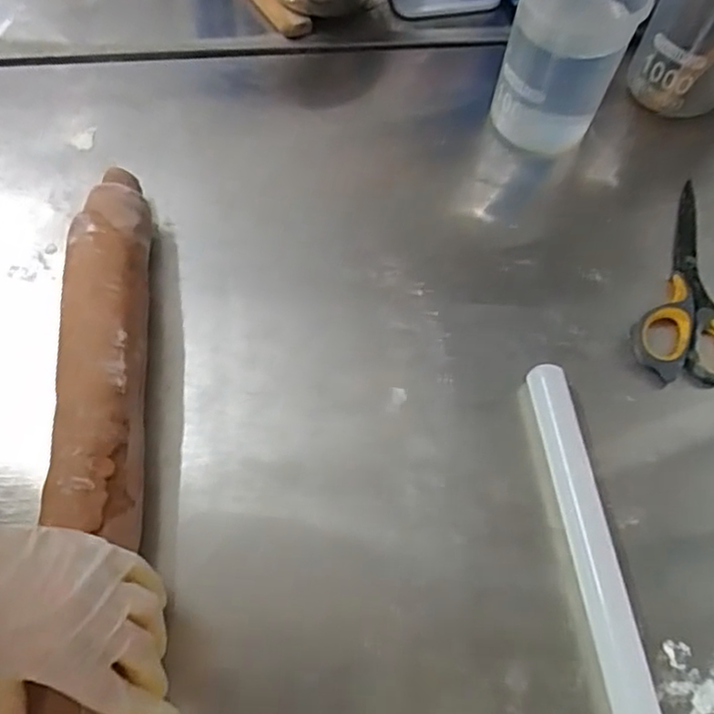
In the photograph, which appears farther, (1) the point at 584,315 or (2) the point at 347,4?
(2) the point at 347,4

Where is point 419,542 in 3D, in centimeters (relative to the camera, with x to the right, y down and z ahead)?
(4.1, 12.4, 44.1)

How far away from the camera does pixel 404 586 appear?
43.1cm

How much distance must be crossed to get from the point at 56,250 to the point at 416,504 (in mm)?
362

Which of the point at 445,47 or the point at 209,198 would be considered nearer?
the point at 209,198

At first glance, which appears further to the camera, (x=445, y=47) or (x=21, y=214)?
(x=445, y=47)

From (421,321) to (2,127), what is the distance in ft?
1.413

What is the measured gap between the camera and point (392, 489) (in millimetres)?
455

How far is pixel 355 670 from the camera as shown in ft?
1.363

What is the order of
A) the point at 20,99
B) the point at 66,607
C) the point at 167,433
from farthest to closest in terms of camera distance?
the point at 20,99 > the point at 167,433 > the point at 66,607

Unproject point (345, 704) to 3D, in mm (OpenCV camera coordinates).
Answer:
(-8, 215, 408)

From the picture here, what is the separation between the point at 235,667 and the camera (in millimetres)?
421

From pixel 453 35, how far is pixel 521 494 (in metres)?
0.469

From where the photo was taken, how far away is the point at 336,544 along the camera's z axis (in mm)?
444

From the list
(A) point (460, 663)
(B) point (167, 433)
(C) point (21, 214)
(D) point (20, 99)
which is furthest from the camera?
(D) point (20, 99)

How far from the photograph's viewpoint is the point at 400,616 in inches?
16.72

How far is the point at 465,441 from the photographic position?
1.553 ft

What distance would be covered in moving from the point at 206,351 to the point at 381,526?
0.189 meters

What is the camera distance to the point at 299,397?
19.28 inches

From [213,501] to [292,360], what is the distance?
4.88 inches

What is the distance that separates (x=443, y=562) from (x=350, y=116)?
46.8cm

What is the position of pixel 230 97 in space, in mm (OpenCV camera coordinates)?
(-126, -259, 638)

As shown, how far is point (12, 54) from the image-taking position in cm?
62.4
